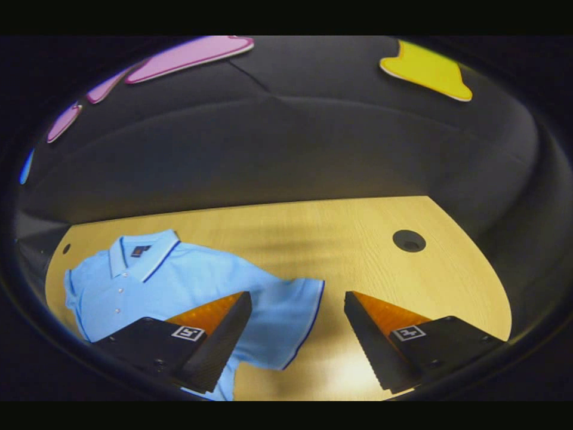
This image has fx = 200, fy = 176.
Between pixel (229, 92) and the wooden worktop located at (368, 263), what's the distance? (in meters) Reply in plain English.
Between pixel (229, 92) and the wooden worktop located at (368, 263), the distance is 0.284m.
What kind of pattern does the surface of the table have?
It has a light wood-grain pattern.
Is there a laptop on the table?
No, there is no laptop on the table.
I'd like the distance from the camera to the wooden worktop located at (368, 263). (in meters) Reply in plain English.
Judging by eye, the wooden worktop located at (368, 263) is 0.218m from the camera.
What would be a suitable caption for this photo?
A gripper reaches over a short-sleeved shirt laid out on a table.
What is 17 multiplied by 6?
17 multiplied by 6 is 102.
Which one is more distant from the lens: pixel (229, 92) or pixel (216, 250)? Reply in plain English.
For pixel (229, 92) versus pixel (216, 250), the deeper object is pixel (216, 250).
